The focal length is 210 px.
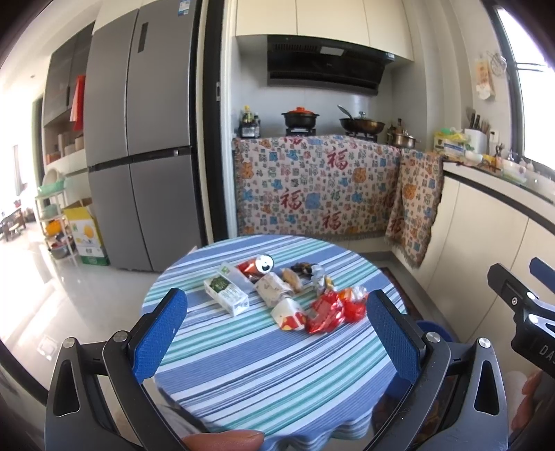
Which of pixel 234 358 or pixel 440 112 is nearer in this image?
pixel 234 358

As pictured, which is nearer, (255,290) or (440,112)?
(255,290)

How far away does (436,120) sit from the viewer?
1.013 metres

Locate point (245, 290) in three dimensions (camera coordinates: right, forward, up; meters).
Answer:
(-0.070, 0.478, -0.140)

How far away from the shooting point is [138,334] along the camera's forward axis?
0.064 meters

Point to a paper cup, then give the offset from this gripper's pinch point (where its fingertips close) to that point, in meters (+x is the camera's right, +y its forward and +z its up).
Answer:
(289, 315), offset (0.028, 0.288, -0.142)

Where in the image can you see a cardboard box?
[86,236]

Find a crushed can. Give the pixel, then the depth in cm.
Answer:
(262,264), 51.9 cm

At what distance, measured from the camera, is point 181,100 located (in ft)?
2.780

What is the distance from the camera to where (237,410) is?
0.246m

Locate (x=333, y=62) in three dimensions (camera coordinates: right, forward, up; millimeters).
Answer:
(411, 1142, 1186)

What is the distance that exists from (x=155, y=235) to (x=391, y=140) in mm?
1589

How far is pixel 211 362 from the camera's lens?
1.075ft

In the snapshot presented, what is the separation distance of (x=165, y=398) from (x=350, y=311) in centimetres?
40.8

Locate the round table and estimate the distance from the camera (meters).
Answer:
[263, 375], 0.311 meters

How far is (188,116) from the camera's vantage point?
0.890 meters

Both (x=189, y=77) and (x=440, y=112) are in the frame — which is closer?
(x=189, y=77)

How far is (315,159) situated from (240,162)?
38.9 cm

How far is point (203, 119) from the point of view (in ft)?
2.943

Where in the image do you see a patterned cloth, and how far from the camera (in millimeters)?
(312,187), 1116 millimeters

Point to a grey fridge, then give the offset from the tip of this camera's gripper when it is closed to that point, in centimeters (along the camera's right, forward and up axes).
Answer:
(138, 138), offset (-72.6, 76.5, 51.5)

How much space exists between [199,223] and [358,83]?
59.80 inches

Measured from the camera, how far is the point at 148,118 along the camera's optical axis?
0.858m
